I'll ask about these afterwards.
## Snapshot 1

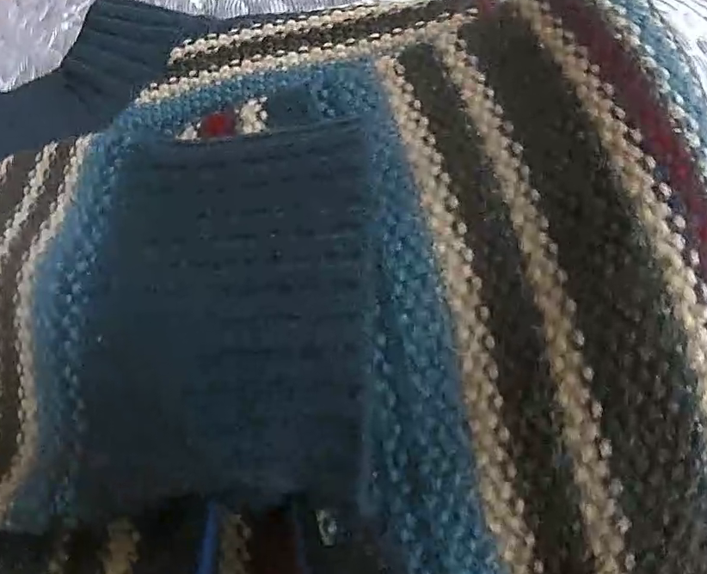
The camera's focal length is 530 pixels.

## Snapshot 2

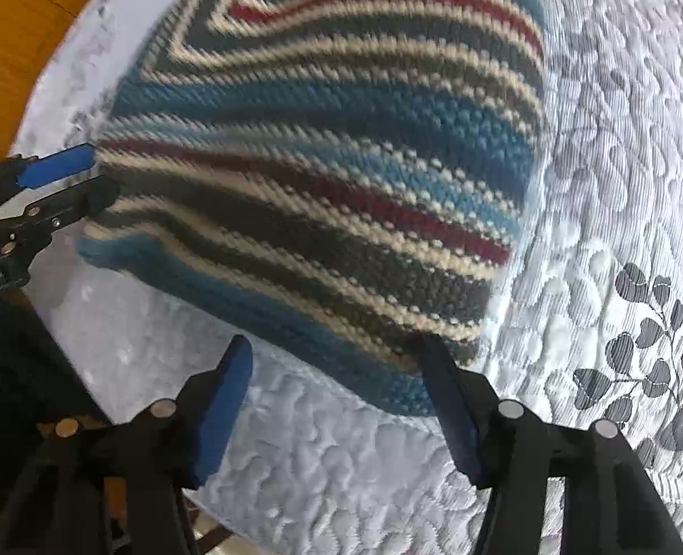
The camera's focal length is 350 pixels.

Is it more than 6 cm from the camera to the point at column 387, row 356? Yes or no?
Yes

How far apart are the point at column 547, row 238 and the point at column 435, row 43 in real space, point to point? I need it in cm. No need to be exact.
11

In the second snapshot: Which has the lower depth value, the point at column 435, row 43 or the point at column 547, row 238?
point at column 435, row 43

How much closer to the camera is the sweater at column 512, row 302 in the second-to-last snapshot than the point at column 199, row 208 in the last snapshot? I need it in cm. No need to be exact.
5

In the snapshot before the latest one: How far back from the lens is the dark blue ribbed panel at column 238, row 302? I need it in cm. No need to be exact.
11

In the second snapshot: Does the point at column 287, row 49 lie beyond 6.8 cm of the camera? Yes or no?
Yes

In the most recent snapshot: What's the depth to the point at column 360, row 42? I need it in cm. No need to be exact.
12

